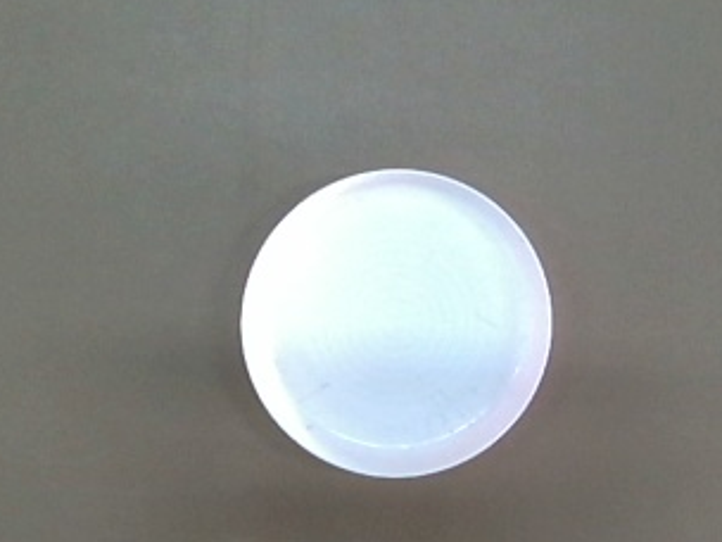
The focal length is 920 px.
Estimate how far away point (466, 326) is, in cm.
56.3
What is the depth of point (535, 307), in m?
0.55
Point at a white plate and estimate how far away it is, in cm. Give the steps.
Location: (397, 314)
Endpoints: (288, 215), (505, 431)
Size in the image = √((505 − 288)² + (431 − 215)²) = 306 px
Actual size ≈ 18.5 cm
Depth = focal length × actual size / size in the image = 920 × 18.5 / 306 = 55.6 cm
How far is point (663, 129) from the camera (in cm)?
54.0
